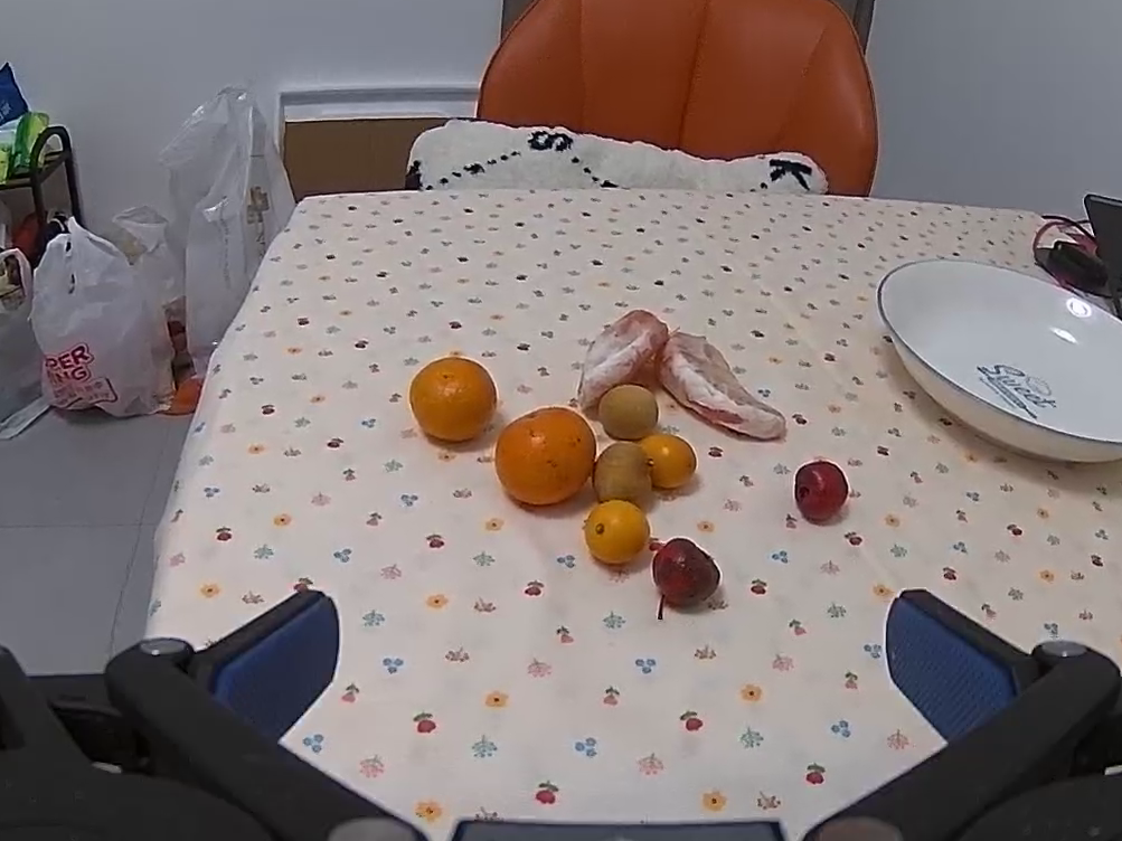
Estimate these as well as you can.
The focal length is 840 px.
Measuring horizontal pixel position from the image's left edge, is the small orange @ 455,391 nearer to that edge than the small red fruit @ 822,488?
Yes.
Poking the small orange @ 455,391 so it drifts away from the small red fruit @ 822,488: left or right side, as the camera sees it?
Right.
The white plate @ 1027,361 should sit in the middle of the final image. Adding canvas is not allowed, only trimming: which side, right or left?
Left.
